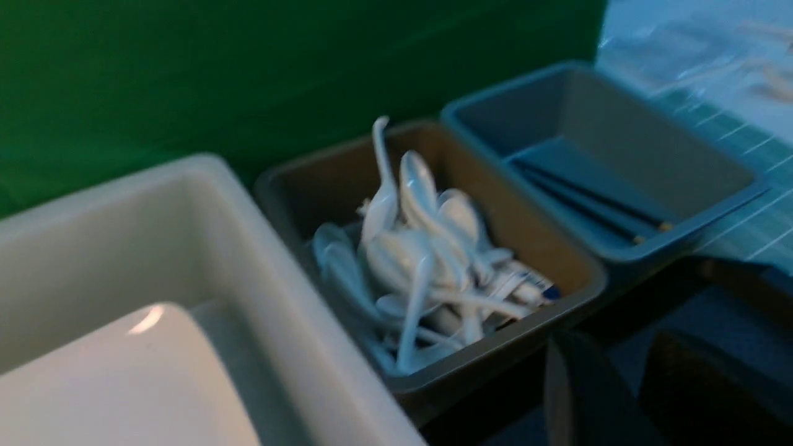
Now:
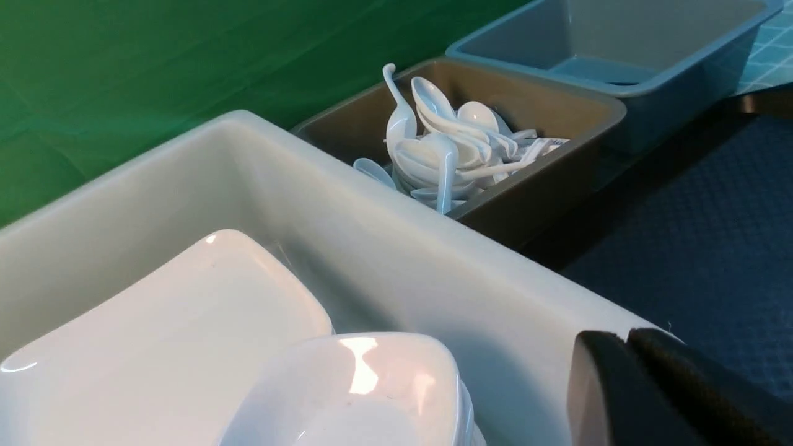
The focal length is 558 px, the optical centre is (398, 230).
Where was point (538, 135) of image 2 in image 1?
[513, 256]
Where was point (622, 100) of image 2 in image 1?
[605, 265]
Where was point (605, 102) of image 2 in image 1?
[587, 259]
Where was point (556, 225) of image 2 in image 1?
[513, 364]
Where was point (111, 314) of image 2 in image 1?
[26, 384]
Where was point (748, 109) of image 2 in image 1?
[706, 272]
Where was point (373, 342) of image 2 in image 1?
out of view
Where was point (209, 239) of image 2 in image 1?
[150, 306]
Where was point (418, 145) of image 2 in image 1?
[393, 241]
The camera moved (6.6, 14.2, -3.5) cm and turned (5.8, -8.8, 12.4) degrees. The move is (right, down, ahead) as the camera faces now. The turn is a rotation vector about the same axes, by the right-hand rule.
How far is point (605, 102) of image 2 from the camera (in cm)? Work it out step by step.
Match in image 1: (587, 259)
Lens distortion: small
With the camera's turn undone = (587, 259) rotated by (-5.8, 8.8, -12.4) degrees = (698, 265)
Parallax in y = 265 - 102 = 163 px
Pixels from centre = 265 - 230 = 35 px
Depth = (focal length * move down - pixels from centre * move ahead) / parallax = (558 * 14.2 - 35 * (-3.5)) / 163 = (7923.6 - (-122.5)) / 163 = 8046.1 / 163 = 49.4 cm
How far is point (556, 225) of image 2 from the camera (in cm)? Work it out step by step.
Match in image 1: (513, 364)
Lens distortion: small
With the camera's turn undone = (513, 364) rotated by (-5.8, 8.8, -12.4) degrees = (645, 393)
Parallax in y = 393 - 225 = 168 px
Pixels from centre = 393 - 230 = 163 px
Depth = (focal length * move down - pixels from centre * move ahead) / parallax = (558 * 14.2 - 163 * (-3.5)) / 168 = (7923.6 - (-570.5)) / 168 = 8494.1 / 168 = 50.6 cm
